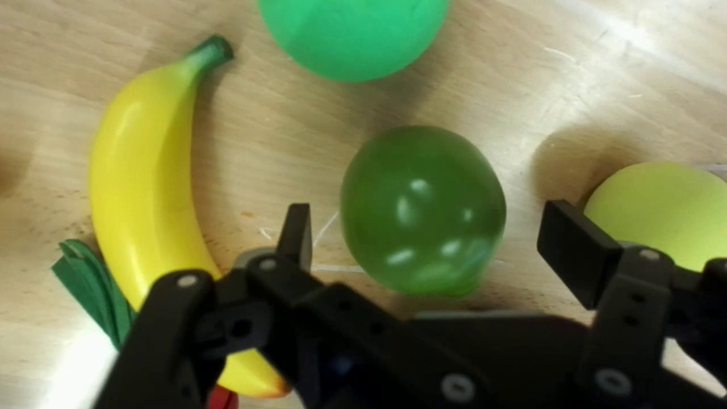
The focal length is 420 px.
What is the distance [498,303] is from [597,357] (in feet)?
0.561

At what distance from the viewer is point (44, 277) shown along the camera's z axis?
20.8 cm

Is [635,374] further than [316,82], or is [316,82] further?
[316,82]

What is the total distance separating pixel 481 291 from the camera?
0.232 meters

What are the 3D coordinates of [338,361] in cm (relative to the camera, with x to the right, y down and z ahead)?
(-0.5, 3.1, 8.4)

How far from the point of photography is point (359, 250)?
15.4 centimetres

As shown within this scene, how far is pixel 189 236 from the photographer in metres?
0.182

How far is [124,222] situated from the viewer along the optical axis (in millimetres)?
161

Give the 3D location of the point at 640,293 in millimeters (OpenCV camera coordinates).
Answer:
(59, 19, 90)

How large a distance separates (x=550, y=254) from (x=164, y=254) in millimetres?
151

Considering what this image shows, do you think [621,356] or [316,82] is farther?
[316,82]

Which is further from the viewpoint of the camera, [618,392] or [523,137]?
[523,137]

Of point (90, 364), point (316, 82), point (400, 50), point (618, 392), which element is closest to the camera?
point (618, 392)

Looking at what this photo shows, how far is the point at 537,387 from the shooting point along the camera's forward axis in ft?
0.244

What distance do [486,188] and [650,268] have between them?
54 mm

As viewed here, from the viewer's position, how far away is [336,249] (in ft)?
0.701

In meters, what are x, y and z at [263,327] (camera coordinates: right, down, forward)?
(-0.026, 0.031, 0.107)

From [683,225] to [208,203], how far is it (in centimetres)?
19.9

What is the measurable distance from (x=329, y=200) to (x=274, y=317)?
10.2 centimetres

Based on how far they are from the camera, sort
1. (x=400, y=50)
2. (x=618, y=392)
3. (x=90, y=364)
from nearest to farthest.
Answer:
(x=618, y=392)
(x=400, y=50)
(x=90, y=364)

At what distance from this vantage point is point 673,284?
10.9 centimetres

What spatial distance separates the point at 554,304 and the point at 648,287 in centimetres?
15.9

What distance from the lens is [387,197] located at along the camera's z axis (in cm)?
14.2
